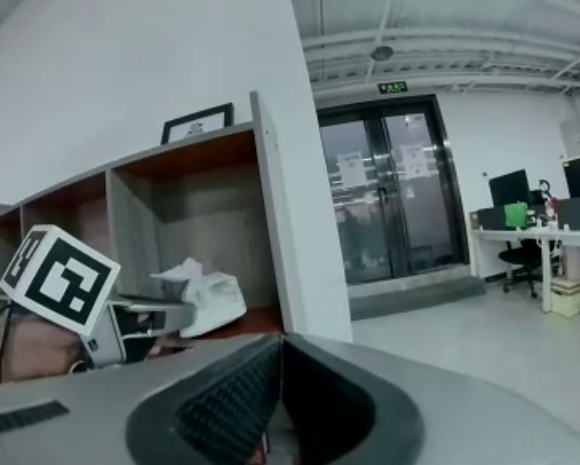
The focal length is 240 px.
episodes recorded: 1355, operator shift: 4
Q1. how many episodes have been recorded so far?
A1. 1355 episodes have been recorded so far.

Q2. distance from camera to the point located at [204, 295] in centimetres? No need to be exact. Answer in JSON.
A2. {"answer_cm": 30}

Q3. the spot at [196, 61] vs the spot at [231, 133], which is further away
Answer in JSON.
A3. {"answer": "spot at [196, 61]"}

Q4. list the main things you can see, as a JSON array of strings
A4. ["gripper jaws", "cube with black and white marker", "wooden shelf", "pack of tissues", "picture frame", "glass double doors", "exit sign", "monitor", "desk", "office chair"]

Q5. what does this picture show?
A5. A gripper's view of an office, with a shelf holding a marker cube and some white tissues on the left, and dark-framed glass doors and desks on the right.

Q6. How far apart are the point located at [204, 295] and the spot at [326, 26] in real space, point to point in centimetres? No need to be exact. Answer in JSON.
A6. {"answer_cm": 236}

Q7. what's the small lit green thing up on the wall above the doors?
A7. an exit sign

